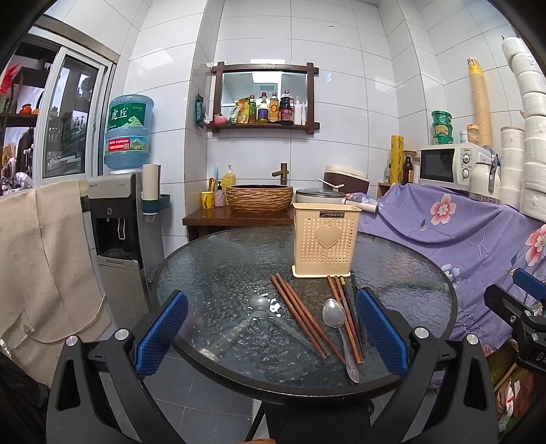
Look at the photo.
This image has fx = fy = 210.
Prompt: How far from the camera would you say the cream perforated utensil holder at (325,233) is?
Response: It's 42.2 centimeters away.

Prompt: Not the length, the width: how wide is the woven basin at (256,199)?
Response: The woven basin at (256,199): about 14.7 centimeters.

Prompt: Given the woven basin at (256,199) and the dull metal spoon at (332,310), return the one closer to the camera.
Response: Going with the dull metal spoon.

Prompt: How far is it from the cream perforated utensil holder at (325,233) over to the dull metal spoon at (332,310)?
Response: My estimate is 16.8 centimeters.

